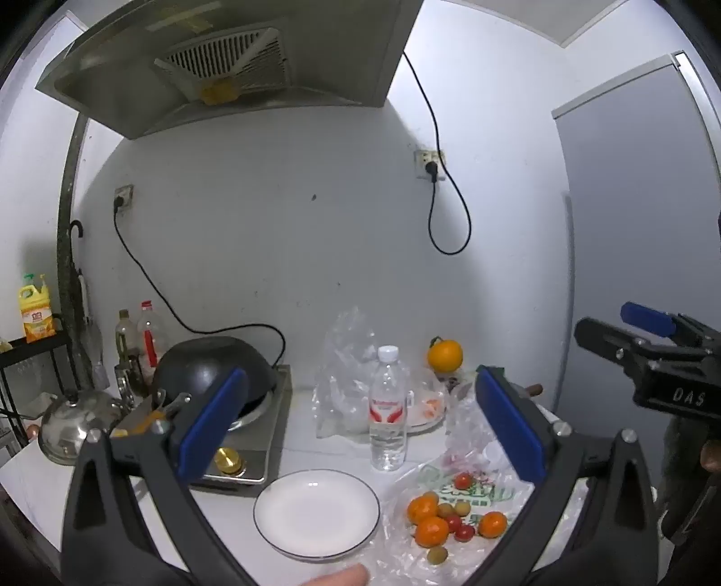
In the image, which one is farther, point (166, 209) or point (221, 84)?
point (166, 209)

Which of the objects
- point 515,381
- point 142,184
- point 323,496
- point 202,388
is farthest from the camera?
point 515,381

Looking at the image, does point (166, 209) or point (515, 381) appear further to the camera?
point (515, 381)

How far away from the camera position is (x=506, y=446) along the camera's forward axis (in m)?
0.077

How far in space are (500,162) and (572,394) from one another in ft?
2.440

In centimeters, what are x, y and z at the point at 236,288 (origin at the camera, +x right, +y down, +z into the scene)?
(-33.7, -0.8, 71.2)

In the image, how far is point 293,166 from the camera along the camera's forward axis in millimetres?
694

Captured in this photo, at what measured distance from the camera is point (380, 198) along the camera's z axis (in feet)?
2.375

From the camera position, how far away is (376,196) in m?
0.722

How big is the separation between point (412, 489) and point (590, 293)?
629mm

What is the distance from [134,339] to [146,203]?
1.386 ft

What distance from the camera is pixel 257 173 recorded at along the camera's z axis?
0.686 metres

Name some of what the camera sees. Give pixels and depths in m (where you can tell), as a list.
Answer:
- black wok (213, 370)
- flattened plastic bag (468, 491): 0.330 m
- empty white plate (317, 513): 0.303 m
- water bottle (387, 408)
- kettle (75, 419)
- big orange (444, 355): 0.666 m

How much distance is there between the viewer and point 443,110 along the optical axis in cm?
71.0

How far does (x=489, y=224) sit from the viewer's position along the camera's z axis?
0.759 metres

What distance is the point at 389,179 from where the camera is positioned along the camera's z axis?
72.1 cm

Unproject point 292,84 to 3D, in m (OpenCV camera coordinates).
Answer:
(-0.191, -0.594, 0.615)

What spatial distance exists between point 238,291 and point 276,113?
21.06 inches
